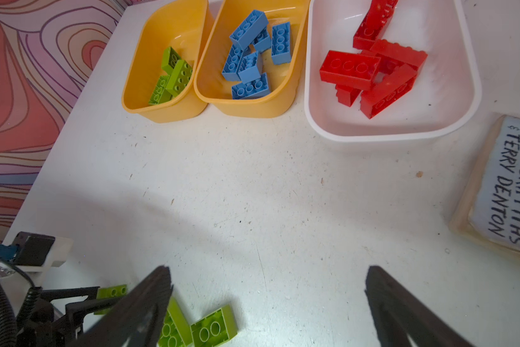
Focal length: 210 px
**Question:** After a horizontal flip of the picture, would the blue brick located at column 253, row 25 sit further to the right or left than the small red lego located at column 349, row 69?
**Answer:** Right

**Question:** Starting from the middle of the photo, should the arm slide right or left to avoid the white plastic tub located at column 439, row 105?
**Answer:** Left

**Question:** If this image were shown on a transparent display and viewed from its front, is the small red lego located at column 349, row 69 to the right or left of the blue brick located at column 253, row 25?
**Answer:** Right

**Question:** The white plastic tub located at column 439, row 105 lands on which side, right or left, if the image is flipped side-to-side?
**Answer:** Left

